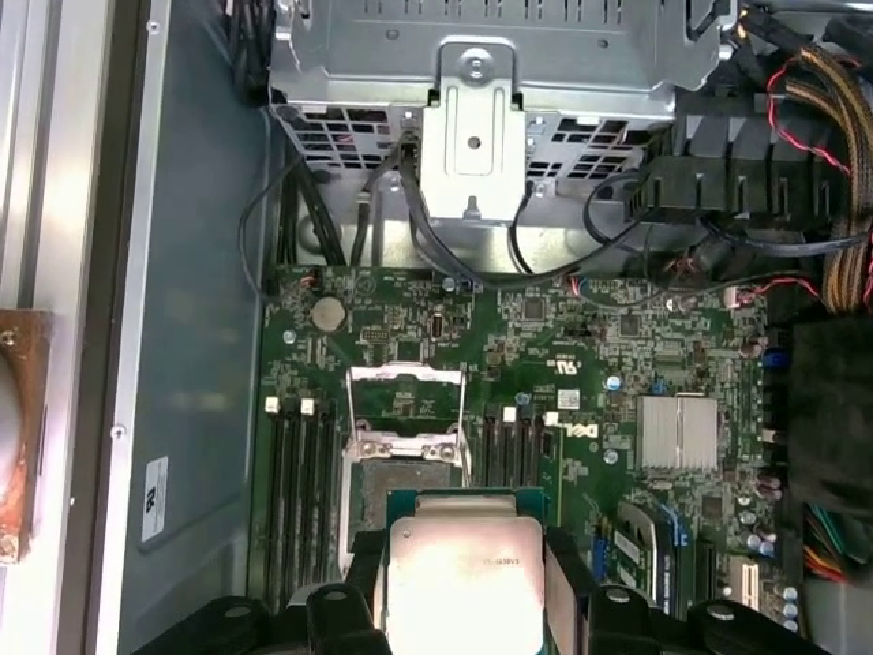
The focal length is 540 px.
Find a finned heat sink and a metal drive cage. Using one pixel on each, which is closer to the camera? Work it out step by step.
Finned heat sink: pixel (677, 434), depth ~ 31.3 cm
Metal drive cage: pixel (572, 55), depth ~ 25.3 cm
Depths: 25.3 < 31.3
Answer: metal drive cage
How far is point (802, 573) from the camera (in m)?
0.301
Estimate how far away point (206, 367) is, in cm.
25.4
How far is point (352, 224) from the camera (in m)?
0.348
